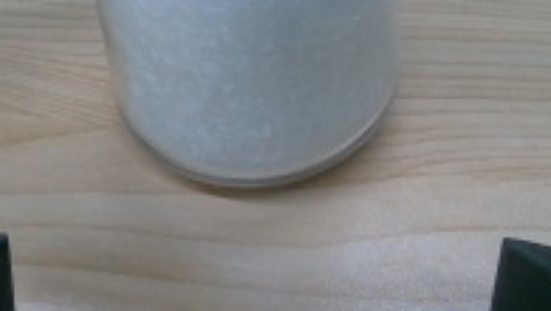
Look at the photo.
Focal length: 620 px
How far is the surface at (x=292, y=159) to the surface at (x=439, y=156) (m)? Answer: 0.046 m
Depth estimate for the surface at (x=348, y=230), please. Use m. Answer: 0.158 m
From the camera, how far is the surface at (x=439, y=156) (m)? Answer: 0.174 m
